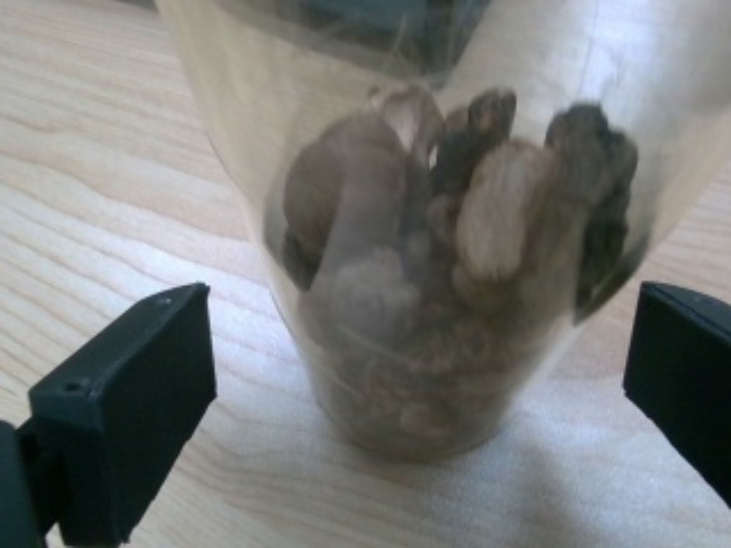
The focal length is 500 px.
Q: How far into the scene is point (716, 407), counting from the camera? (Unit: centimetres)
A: Maybe 7.3 centimetres.
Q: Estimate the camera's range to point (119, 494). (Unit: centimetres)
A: I'd say 6.6 centimetres.
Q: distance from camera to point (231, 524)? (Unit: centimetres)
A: Its depth is about 11.9 centimetres.
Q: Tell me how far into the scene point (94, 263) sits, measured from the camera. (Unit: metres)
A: Estimated at 0.159 metres.
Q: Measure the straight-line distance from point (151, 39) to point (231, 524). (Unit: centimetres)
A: Close to 20.1 centimetres.
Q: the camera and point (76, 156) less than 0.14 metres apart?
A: Nope
